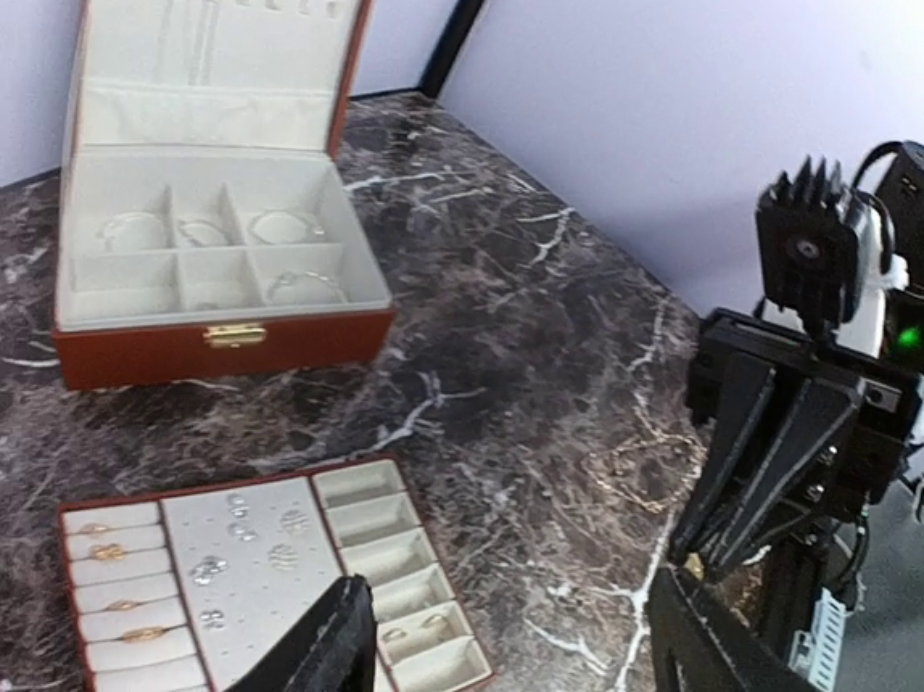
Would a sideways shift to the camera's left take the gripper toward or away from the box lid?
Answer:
Toward.
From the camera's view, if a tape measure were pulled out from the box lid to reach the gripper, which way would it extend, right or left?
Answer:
Right.
